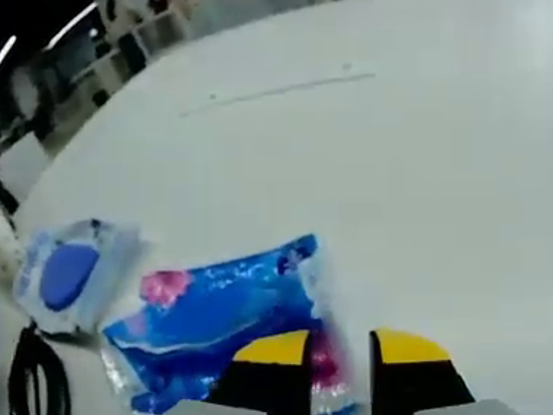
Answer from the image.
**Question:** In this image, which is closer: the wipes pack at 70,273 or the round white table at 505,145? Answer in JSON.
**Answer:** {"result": "round white table"}

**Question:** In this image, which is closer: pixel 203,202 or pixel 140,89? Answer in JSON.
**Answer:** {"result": "pixel 203,202"}

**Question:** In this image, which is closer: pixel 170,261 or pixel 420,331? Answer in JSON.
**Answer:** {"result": "pixel 420,331"}

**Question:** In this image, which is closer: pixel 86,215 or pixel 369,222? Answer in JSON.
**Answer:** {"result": "pixel 369,222"}

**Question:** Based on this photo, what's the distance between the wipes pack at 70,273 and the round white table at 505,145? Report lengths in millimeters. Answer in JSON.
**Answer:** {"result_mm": 391}

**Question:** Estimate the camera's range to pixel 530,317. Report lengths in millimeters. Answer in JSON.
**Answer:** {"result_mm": 103}

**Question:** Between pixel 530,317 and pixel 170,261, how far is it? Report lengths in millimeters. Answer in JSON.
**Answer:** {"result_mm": 232}

